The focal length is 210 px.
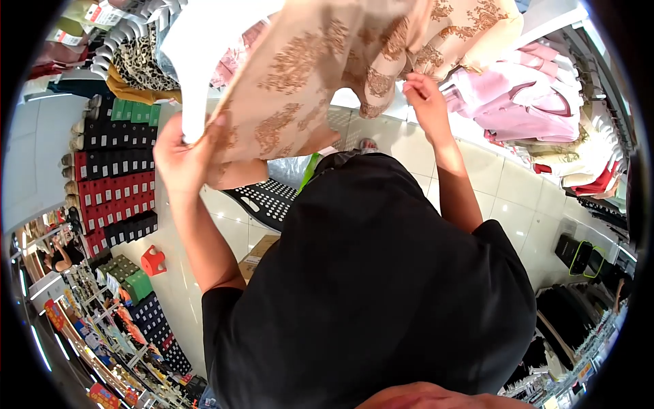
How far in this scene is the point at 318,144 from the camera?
63.5 centimetres

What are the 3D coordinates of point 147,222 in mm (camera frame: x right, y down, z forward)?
(-1754, 216, 1525)

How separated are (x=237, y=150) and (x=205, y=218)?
0.371ft

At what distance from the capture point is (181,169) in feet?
0.64

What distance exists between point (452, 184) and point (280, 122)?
338 millimetres

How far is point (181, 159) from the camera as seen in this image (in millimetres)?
191

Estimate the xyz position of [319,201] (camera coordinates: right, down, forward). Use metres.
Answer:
(-0.007, 0.002, 0.298)

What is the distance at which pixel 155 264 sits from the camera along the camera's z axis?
1712 mm

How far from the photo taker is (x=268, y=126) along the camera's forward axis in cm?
33.9

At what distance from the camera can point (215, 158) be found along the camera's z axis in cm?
25.0

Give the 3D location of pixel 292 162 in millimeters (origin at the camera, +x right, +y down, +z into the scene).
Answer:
(-193, -234, 1266)

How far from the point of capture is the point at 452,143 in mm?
305

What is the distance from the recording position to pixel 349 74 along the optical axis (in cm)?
46.4

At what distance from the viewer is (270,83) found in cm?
21.8
